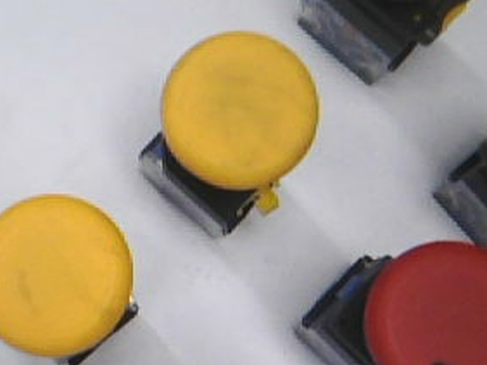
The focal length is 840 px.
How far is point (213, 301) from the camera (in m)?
0.27
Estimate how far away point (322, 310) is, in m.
0.25
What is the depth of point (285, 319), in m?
0.27
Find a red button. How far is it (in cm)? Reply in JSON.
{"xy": [449, 303], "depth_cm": 19.5}
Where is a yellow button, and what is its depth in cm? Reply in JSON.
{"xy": [239, 108], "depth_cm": 20.1}
